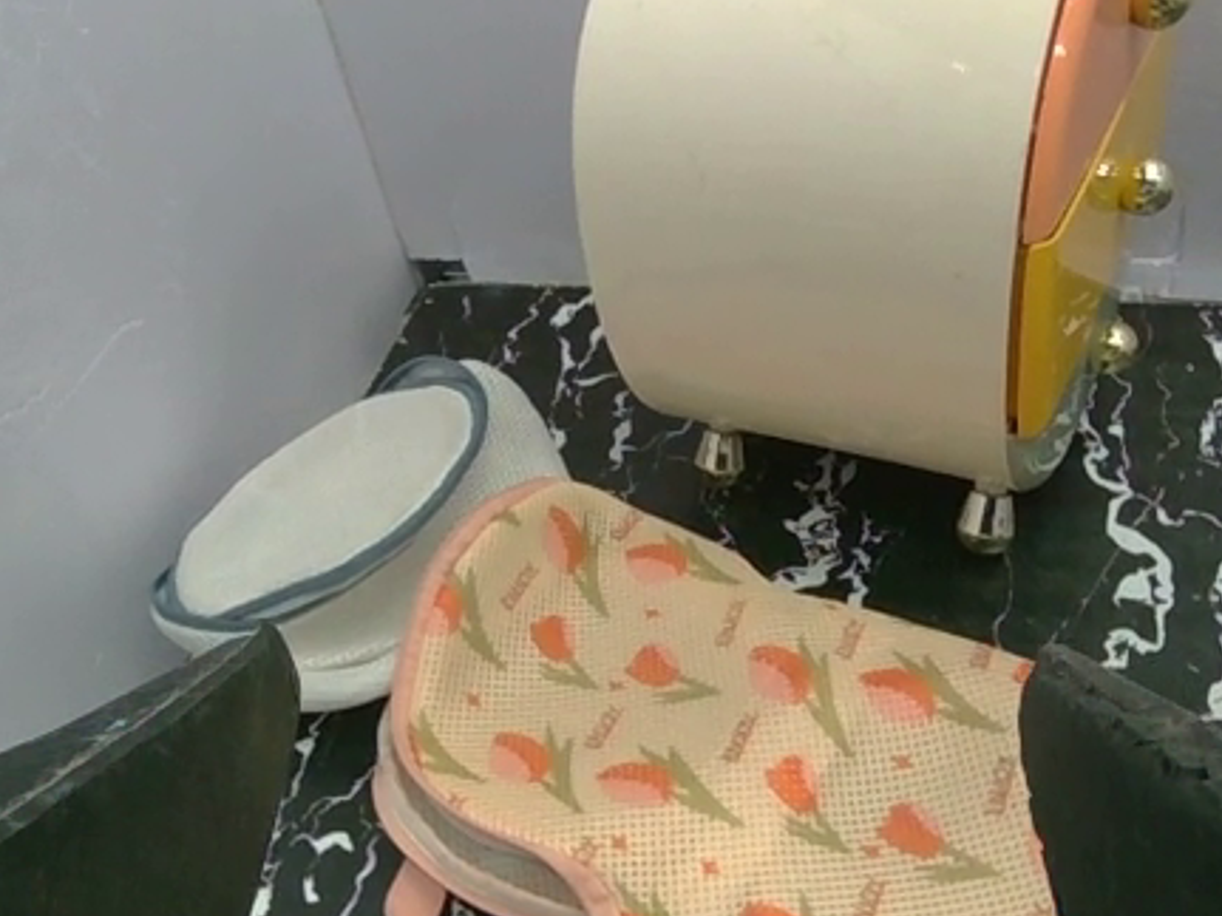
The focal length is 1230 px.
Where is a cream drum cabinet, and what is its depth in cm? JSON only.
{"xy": [820, 146], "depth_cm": 39.7}
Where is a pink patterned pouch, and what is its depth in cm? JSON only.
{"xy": [738, 769], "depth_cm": 42.2}
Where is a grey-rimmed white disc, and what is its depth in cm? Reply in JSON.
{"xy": [341, 514], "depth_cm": 52.5}
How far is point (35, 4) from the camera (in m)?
0.468
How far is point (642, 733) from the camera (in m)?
0.444
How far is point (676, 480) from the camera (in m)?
0.582
